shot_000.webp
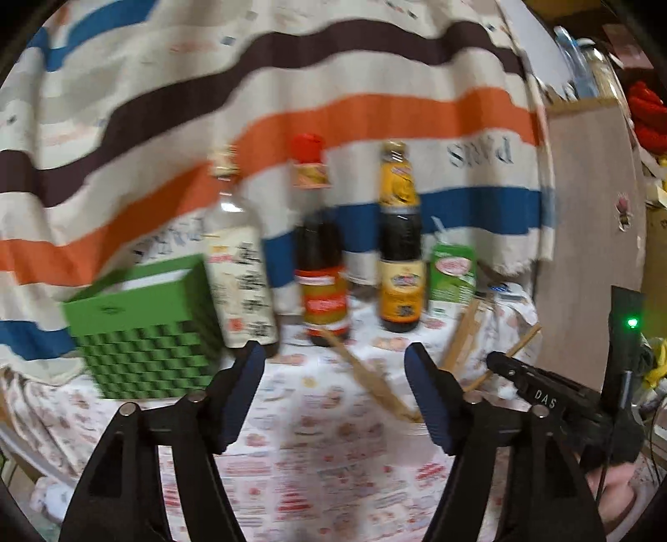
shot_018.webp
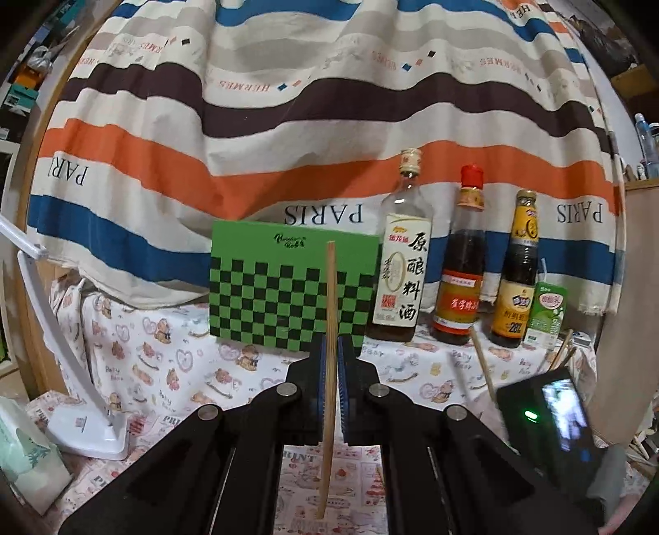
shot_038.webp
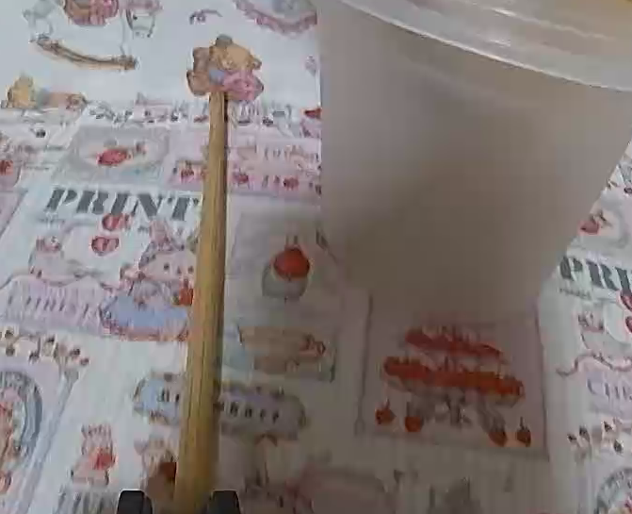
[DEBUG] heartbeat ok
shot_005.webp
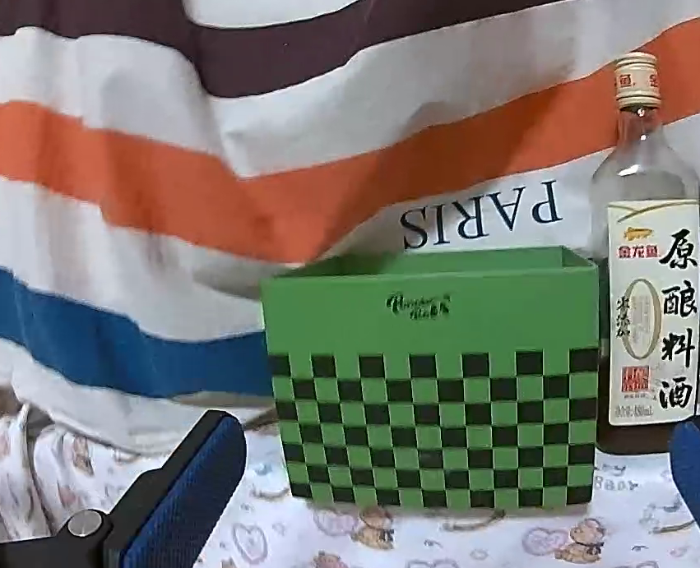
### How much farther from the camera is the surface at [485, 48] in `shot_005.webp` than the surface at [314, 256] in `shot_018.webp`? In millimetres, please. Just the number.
47

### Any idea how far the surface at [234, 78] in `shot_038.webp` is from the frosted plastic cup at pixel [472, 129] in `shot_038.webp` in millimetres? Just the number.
134

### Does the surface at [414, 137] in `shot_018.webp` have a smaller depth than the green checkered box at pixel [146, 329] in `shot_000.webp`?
no

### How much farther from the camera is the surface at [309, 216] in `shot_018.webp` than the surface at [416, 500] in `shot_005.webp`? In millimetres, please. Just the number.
126

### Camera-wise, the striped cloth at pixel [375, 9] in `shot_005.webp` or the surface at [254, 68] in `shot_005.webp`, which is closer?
striped cloth at pixel [375, 9] in `shot_005.webp`

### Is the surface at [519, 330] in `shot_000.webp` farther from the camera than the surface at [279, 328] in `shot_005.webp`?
yes

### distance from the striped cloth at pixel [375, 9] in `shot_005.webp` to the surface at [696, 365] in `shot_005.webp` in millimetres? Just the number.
303

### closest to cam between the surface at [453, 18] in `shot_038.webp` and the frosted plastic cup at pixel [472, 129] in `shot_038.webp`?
surface at [453, 18] in `shot_038.webp`

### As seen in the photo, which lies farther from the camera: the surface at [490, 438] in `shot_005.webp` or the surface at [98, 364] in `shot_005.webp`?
surface at [98, 364] in `shot_005.webp`

